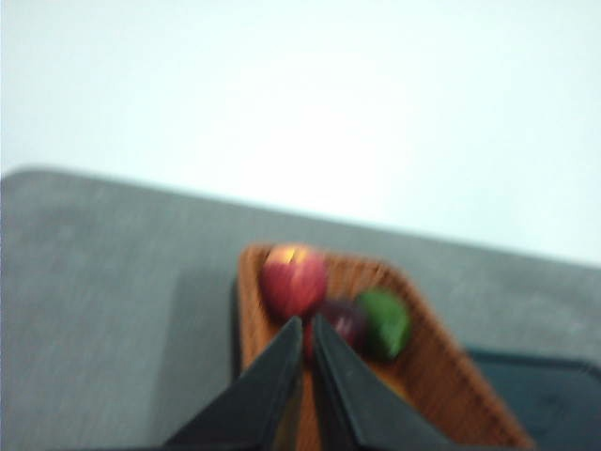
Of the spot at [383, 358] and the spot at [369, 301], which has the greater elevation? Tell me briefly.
It's the spot at [369, 301].
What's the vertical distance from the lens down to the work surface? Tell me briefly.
The camera is at 10.4 inches.
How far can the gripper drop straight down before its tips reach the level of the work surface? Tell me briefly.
The tips are 7.6 inches up.
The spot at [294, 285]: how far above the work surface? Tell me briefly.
It's 2.5 inches up.
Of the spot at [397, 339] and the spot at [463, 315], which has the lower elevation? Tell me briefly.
It's the spot at [463, 315].
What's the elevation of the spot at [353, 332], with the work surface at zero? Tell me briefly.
It's 2.3 inches up.
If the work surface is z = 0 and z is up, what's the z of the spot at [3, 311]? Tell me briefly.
Its height is 0.0 inches.
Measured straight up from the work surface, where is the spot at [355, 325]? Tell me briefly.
Its height is 2.4 inches.
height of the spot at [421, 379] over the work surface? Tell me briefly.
It's 1.0 inches up.
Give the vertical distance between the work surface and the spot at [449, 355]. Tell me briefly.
It's 2.3 inches up.
